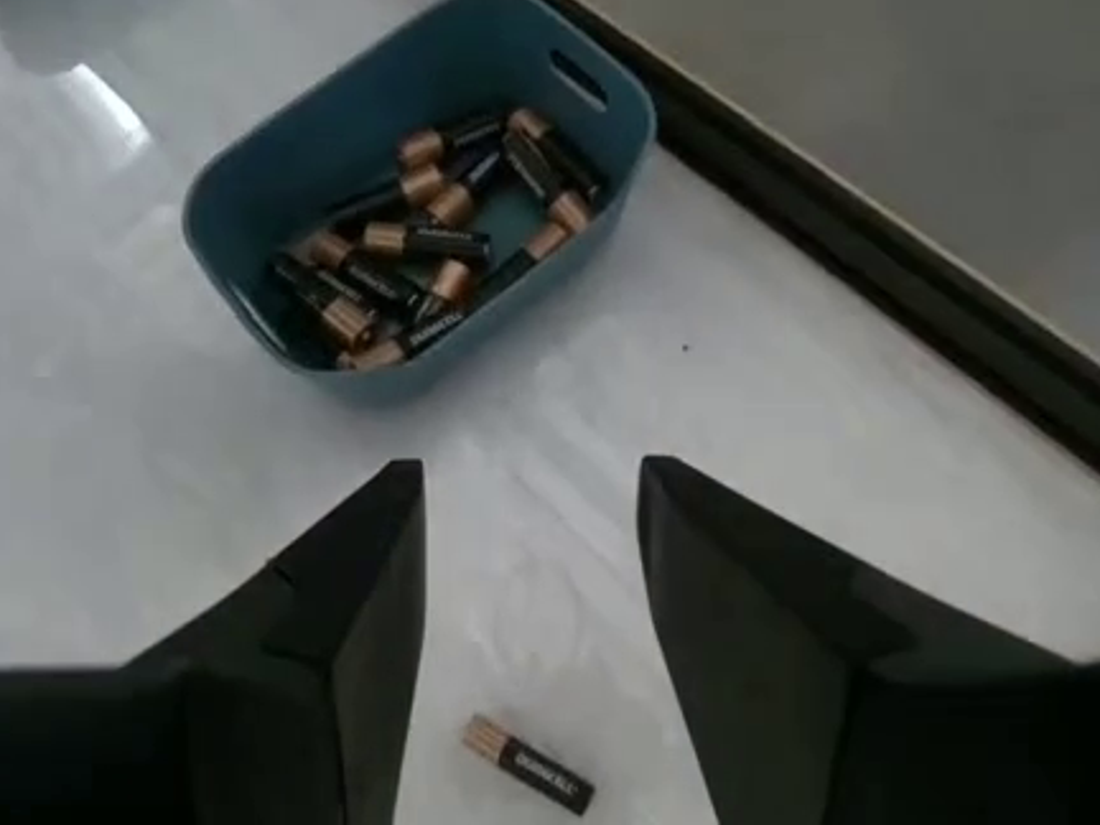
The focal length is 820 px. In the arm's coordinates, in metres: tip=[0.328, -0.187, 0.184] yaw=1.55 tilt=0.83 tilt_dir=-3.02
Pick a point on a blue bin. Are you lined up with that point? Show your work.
Blue bin: pixel (421, 192)
Going straight down, the gripper lands at: (571, 662)
Gap right in the picture ~ -0.048 m
Gap up in the picture ~ 0.175 m
Picture right, in the arm's axes = (cos(yaw), sin(yaw)) = (cos(1.55), sin(1.55)) = (0.021, 1.000)
Picture up, in the arm's axes = (-sin(yaw), cos(yaw)) = (-1.000, 0.021)
Move = gap right * picture right + gap up * picture up = -0.048 * (0.021, 1.000) + 0.175 * (-1.000, 0.021) = (-0.176, -0.044) m
Target = tip + move = (0.328, -0.187) + (-0.176, -0.044) = (0.152, -0.231) m
Length of the move = sqrt((-0.176)**2 + (-0.044)**2) = 0.181 m
Lined up (within 0.02 m)? 0.181 >= 0.02, so no
